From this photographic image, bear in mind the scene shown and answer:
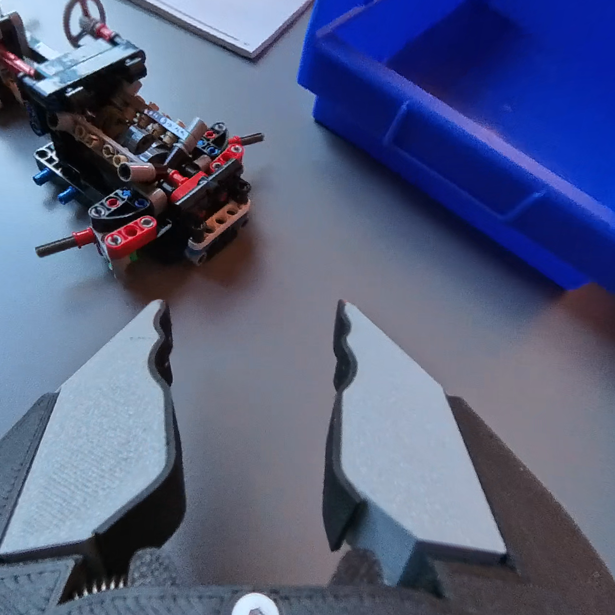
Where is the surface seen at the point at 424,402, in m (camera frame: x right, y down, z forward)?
(0.025, 0.022, 0.093)

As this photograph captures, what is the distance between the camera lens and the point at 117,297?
0.172 meters

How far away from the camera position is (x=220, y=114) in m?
0.251

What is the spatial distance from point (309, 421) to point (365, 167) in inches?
6.51

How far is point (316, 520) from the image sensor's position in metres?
0.150

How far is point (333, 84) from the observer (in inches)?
9.13

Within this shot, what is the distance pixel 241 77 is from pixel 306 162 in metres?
0.080

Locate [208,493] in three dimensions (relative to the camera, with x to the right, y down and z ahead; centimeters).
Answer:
(-3.8, 7.1, 14.3)

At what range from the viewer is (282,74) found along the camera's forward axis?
288 mm

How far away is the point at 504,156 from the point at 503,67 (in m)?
0.207

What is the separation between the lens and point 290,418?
0.168 meters

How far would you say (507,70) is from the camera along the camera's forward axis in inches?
14.42

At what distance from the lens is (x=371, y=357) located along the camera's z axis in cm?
10.7

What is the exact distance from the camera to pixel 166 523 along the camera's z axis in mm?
68

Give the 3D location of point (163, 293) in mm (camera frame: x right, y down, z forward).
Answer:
(-67, -6, 180)
